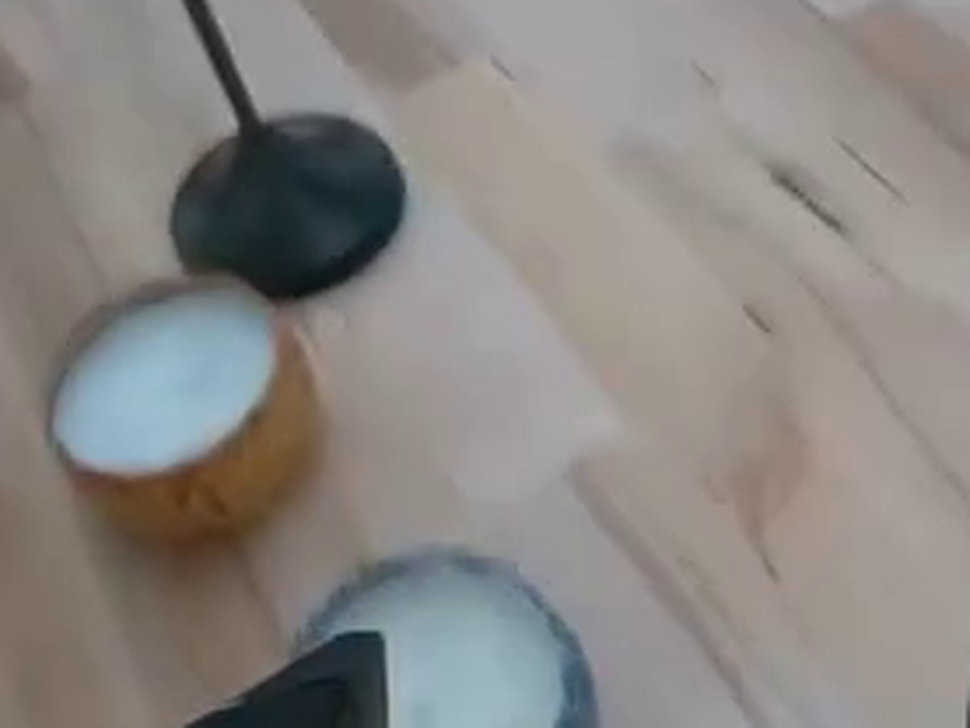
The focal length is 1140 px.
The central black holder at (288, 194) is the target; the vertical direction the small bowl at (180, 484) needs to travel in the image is up.
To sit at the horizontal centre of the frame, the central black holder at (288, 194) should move right.
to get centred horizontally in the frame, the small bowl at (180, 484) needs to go right.
